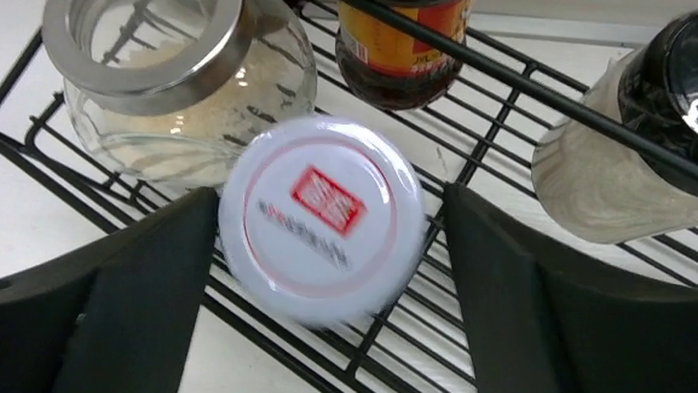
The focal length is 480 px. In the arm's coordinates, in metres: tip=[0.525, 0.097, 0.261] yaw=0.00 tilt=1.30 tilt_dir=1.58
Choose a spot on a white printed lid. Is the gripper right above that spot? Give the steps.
White printed lid: pixel (322, 217)
Going straight down, the gripper lands at: (330, 194)
Gap right in the picture ≈ -0.001 m
Gap up in the picture ≈ -0.009 m
Picture right, in the arm's axes = (cos(yaw), sin(yaw)) = (cos(0.00), sin(0.00)) = (1.000, 0.000)
Picture up, in the arm's axes = (-sin(yaw), cos(yaw)) = (0.000, 1.000)
Move = gap right · picture right + gap up · picture up = -0.001 · (1.000, 0.000) + (-0.009) · (0.000, 1.000) = (-0.001, -0.009) m
Target = tip + move = (0.525, 0.097) + (-0.001, -0.009) = (0.524, 0.088) m
Length of the move = √((-0.001)² + (-0.009)²) = 0.009 m
Lined up (within 0.02 m)? 0.009 < 0.02, so yes
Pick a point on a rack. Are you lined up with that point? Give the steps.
Rack: pixel (399, 364)
Going straight down, the gripper lands at: (330, 194)
Gap right in the picture ≈ 0.030 m
Gap up in the picture ≈ -0.054 m
Picture right, in the arm's axes = (cos(yaw), sin(yaw)) = (cos(0.00), sin(0.00)) = (1.000, 0.000)
Picture up, in the arm's axes = (-sin(yaw), cos(yaw)) = (0.000, 1.000)
Move = gap right · picture right + gap up · picture up = 0.030 · (1.000, 0.000) + (-0.054) · (0.000, 1.000) = (0.030, -0.054) m
Target = tip + move = (0.525, 0.097) + (0.030, -0.054) = (0.555, 0.043) m
Length of the move = √(0.030² + (-0.054)²) = 0.062 m
Lined up (within 0.02 m)? 0.062 ≥ 0.02, so no
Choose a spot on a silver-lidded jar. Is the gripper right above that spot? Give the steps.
Silver-lidded jar: pixel (182, 59)
Going straight down, the gripper lands at: (330, 194)
Gap right in the picture ≈ -0.046 m
Gap up in the picture ≈ 0.040 m
Picture right, in the arm's axes = (cos(yaw), sin(yaw)) = (cos(0.00), sin(0.00)) = (1.000, 0.000)
Picture up, in the arm's axes = (-sin(yaw), cos(yaw)) = (0.000, 1.000)
Move = gap right · picture right + gap up · picture up = -0.046 · (1.000, 0.000) + 0.040 · (0.000, 1.000) = (-0.046, 0.040) m
Target = tip + move = (0.525, 0.097) + (-0.046, 0.040) = (0.479, 0.137) m
Length of the move = √((-0.046)² + 0.040²) = 0.061 m
Lined up (within 0.02 m)? 0.061 ≥ 0.02, so no
